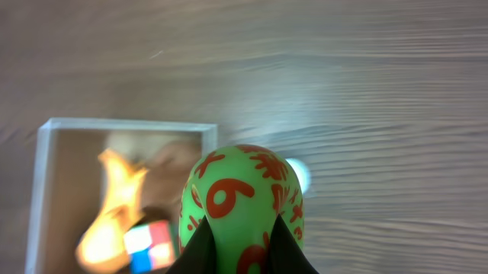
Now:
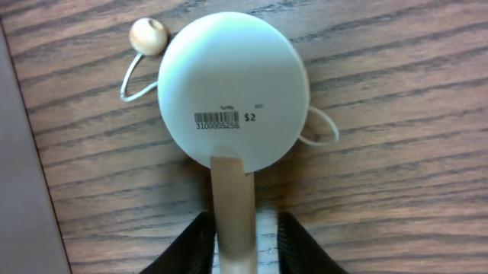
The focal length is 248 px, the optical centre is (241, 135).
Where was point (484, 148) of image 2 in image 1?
[361, 202]
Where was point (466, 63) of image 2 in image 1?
[354, 176]
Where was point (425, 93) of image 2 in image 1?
[343, 183]
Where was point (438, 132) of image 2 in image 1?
[347, 195]
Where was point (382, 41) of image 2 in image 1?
[331, 167]
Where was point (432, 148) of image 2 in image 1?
[346, 199]
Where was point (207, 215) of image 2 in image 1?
on the gripper
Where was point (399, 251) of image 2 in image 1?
[336, 234]
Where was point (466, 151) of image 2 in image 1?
[356, 202]
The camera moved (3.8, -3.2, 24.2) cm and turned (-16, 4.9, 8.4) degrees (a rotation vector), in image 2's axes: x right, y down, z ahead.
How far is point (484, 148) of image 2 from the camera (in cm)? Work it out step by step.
Same point in image 1: (361, 202)
Lens distortion: small
With the camera's turn undone = (361, 202) rotated by (16, -4.9, -8.4) degrees = (336, 115)
Parallax in x = 336 - 484 = -148 px
Pixels from centre = 336 - 241 = 95 px
Depth = (focal length * move right - pixels from centre * move ahead) / parallax = (248 * 3.8 - 95 * 24.2) / (-148) = (942.4 - 2299) / (-148) = -1356.6 / (-148) = 9.2 cm
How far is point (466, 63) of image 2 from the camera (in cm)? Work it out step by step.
Same point in image 1: (354, 176)
Lens distortion: small
With the camera's turn undone = (354, 176) rotated by (16, -4.9, -8.4) degrees = (329, 91)
Parallax in x = 329 - 466 = -137 px
Pixels from centre = 329 - 241 = 88 px
Depth = (focal length * move right - pixels from centre * move ahead) / parallax = (248 * 3.8 - 88 * 24.2) / (-137) = (942.4 - 2129.6) / (-137) = -1187.2 / (-137) = 8.7 cm
